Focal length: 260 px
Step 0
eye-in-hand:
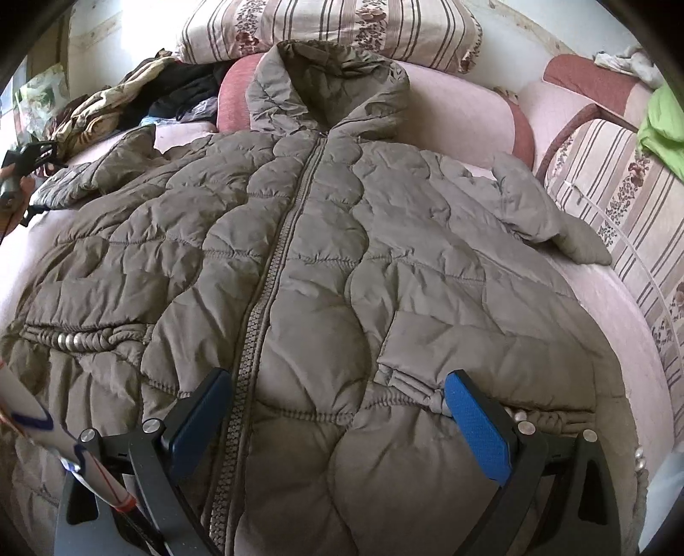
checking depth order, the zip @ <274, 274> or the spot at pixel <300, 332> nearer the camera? the spot at pixel <300, 332>
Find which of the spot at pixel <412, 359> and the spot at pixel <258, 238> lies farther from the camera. the spot at pixel <258, 238>
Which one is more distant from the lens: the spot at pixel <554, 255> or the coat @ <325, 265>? the spot at pixel <554, 255>
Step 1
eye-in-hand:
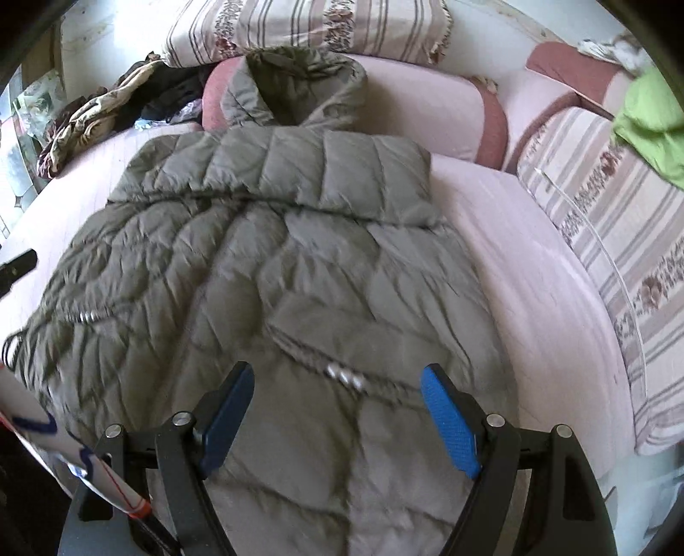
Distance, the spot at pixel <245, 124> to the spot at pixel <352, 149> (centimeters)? 24.9 cm
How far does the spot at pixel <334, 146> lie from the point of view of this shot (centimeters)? 29.8 cm
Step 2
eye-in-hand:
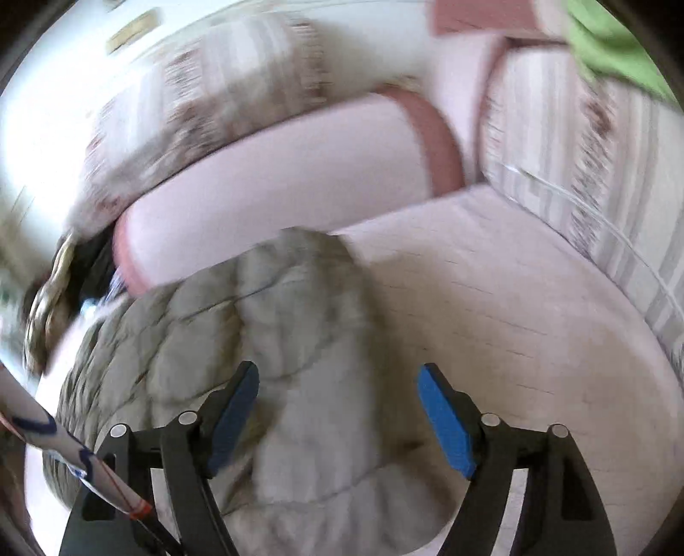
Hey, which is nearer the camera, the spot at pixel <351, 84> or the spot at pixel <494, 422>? the spot at pixel <494, 422>
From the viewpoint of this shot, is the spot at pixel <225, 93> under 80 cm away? yes
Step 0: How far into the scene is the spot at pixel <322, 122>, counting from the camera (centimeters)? 39.2 cm
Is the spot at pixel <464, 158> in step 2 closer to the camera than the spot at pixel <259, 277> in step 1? no
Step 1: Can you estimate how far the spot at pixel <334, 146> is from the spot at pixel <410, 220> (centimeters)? 13.6 cm
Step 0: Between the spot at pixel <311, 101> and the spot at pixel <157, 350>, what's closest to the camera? the spot at pixel <157, 350>
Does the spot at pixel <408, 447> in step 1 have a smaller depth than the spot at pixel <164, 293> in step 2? yes
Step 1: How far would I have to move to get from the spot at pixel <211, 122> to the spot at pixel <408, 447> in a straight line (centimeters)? 74.2 cm
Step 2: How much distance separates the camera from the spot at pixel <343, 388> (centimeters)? 16.1 cm
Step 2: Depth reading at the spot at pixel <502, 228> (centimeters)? 36.5 cm
